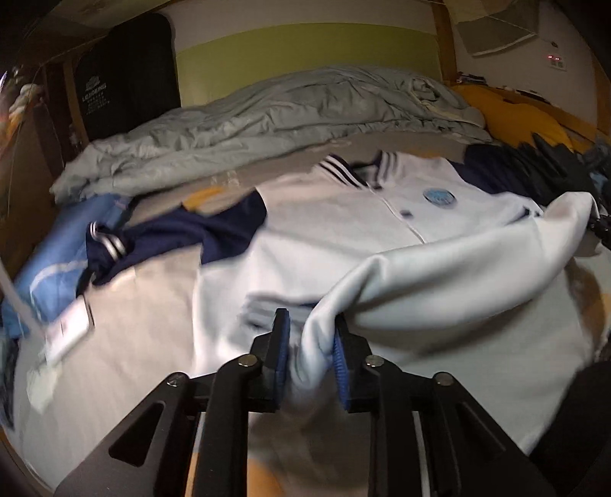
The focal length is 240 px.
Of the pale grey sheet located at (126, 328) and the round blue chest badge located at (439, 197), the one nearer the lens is the pale grey sheet.
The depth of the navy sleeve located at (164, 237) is 36.8 centimetres.
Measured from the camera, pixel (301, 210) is 38.5 centimetres away.
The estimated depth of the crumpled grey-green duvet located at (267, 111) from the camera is 63.8 centimetres.
